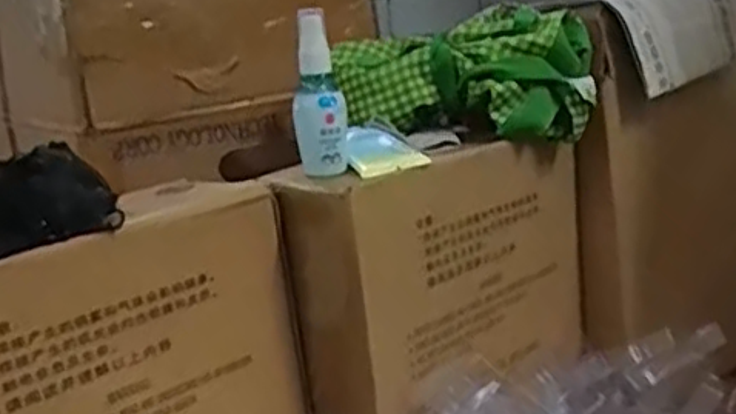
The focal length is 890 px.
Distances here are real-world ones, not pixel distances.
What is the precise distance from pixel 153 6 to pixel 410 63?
241 millimetres

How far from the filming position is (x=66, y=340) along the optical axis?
0.540m

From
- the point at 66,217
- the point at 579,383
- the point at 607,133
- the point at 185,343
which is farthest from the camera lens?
the point at 607,133

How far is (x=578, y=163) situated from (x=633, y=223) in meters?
0.078

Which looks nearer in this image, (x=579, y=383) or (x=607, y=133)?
(x=579, y=383)

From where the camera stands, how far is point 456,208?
68.8 cm

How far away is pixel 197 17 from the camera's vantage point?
0.861 m

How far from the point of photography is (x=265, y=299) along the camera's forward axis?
0.645 metres

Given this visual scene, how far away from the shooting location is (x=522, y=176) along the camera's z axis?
74.8 cm

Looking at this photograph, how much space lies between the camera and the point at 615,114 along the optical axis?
79.1 cm

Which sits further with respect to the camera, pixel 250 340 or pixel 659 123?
pixel 659 123

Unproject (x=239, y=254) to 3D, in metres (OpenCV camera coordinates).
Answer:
(-0.091, 0.034, 0.629)

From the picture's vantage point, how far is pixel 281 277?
653 mm

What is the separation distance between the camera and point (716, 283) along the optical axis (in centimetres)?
90.9

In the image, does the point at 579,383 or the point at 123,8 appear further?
the point at 123,8

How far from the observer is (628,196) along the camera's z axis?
31.69 inches

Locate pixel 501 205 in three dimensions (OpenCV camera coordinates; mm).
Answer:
(109, -1, 728)

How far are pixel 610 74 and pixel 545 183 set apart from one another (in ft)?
0.373

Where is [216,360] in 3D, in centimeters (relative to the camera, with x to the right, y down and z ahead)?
(-10.6, 10.8, 62.1)

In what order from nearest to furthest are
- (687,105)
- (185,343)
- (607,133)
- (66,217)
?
(66,217) → (185,343) → (607,133) → (687,105)

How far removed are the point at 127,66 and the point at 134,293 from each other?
317 millimetres

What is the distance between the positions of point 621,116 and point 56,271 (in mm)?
504

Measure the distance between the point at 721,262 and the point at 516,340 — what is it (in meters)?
0.287
